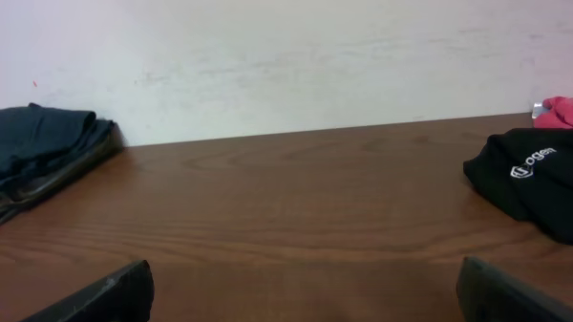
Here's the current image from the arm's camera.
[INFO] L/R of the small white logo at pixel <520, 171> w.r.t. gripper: right
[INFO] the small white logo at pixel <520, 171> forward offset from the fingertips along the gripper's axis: 239 millimetres
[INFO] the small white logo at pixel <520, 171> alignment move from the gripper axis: right by 240 millimetres, down by 71 millimetres
